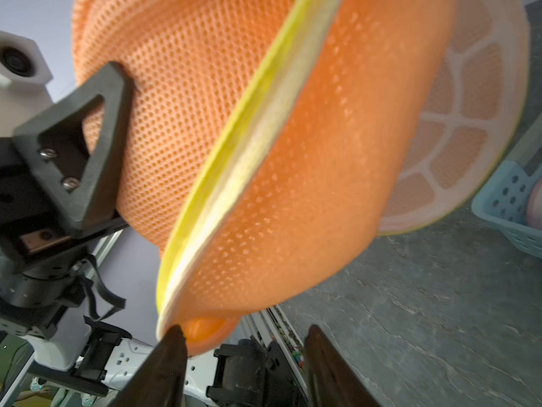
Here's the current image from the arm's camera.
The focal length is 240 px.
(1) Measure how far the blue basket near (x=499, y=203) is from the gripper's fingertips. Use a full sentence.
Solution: The blue basket is located 32 cm from the end effector's fingertips.
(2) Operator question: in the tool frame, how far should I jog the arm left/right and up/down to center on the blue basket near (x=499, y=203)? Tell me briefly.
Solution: Go 27 cm right and 2 cm down.
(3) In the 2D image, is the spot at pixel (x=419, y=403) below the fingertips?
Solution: Yes.
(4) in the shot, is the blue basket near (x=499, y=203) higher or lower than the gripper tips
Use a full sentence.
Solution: The blue basket near (x=499, y=203) is higher in the shot.
